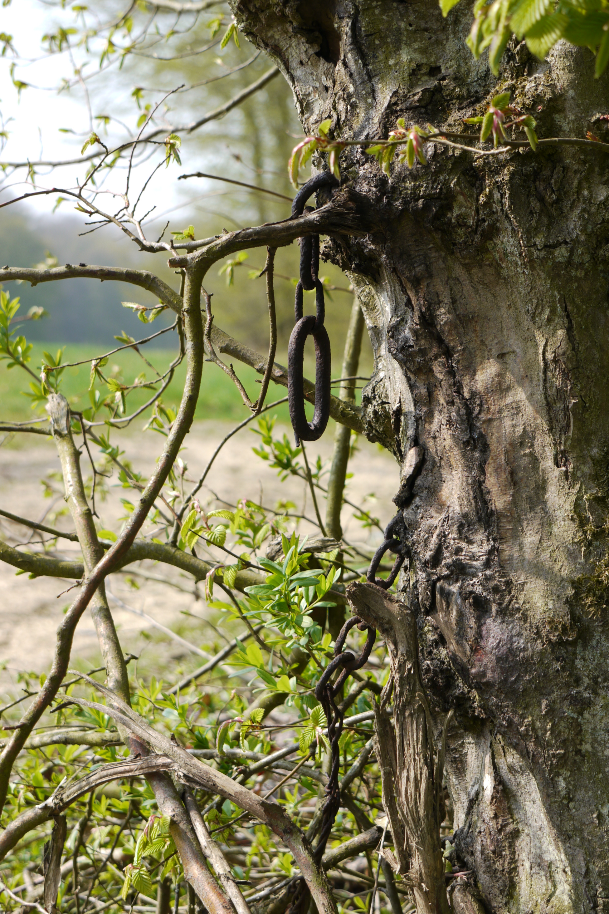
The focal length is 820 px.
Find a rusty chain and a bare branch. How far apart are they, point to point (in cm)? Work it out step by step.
Rusty chain: at (309, 328), depth ~ 78.6 cm
Bare branch: at (289, 229), depth ~ 73.1 cm
Difference across the image ~ 8.1 cm
Depth difference = 78.6 - 73.1 = 5.5 cm
Total distance = sqrt(difference across the image**2 + depth difference**2) = sqrt(8.1**2 + 5.5**2) = 9.8 cm
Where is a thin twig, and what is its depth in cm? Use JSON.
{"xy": [270, 326], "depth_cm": 91.2}
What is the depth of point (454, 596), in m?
0.767
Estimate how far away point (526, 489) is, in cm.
75.3
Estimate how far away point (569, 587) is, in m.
0.735
